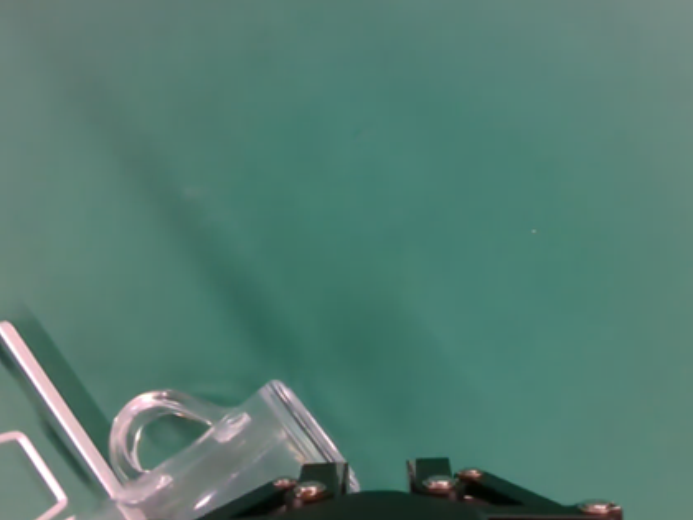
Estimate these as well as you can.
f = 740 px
what depth is the spot at pixel (70, 61) at
Measure in cm.
41.9cm
How far into the scene is the spot at pixel (81, 35), counting from the camera? Measure in cm.
41.9cm
What's the spatial distance between the spot at pixel (98, 86) and the spot at pixel (81, 35)? Measure in cm.
2.9cm
distance camera the spot at pixel (457, 238)
Measure in cm.
41.2cm
In this picture, how far from the camera is the spot at pixel (137, 477)? Measure in cm.
41.6cm
If I'm looking through this camera, how far away is the spot at pixel (344, 362)? Measure in cm.
41.4cm
